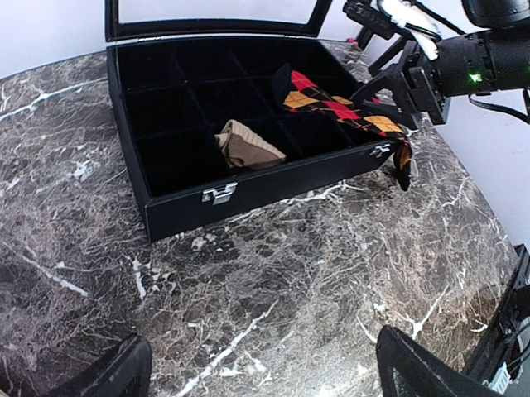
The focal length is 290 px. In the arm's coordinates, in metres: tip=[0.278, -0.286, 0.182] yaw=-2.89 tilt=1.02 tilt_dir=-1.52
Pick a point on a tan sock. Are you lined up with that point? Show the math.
Tan sock: at (247, 146)
Where the gripper would land if it went straight down: (204, 356)
Gap right in the picture ≈ 0.025 m
Gap up in the picture ≈ 0.208 m
Picture right, in the arm's axes = (cos(yaw), sin(yaw)) = (cos(-2.89), sin(-2.89)) = (-0.969, -0.249)
Picture up, in the arm's axes = (-sin(yaw), cos(yaw)) = (0.249, -0.969)
Move = gap right × picture right + gap up × picture up = 0.025 × (-0.969, -0.249) + 0.208 × (0.249, -0.969) = (0.028, -0.208) m
New position = tip + move = (0.278, -0.286) + (0.028, -0.208) = (0.306, -0.494) m
Length of the move = √(0.028² + (-0.208)²) = 0.210 m
Lined up (within 0.02 m)? 0.210 ≥ 0.02, so no
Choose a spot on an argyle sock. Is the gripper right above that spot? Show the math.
Argyle sock: at (338, 108)
Where the gripper would land if it went straight down: (204, 356)
Gap right in the picture ≈ 0.148 m
Gap up in the picture ≈ 0.300 m
Picture right, in the arm's axes = (cos(yaw), sin(yaw)) = (cos(-2.89), sin(-2.89)) = (-0.969, -0.249)
Picture up, in the arm's axes = (-sin(yaw), cos(yaw)) = (0.249, -0.969)
Move = gap right × picture right + gap up × picture up = 0.148 × (-0.969, -0.249) + 0.300 × (0.249, -0.969) = (-0.069, -0.328) m
New position = tip + move = (0.278, -0.286) + (-0.069, -0.328) = (0.209, -0.614) m
Length of the move = √((-0.069)² + (-0.328)²) = 0.335 m
Lined up (within 0.02 m)? 0.335 ≥ 0.02, so no
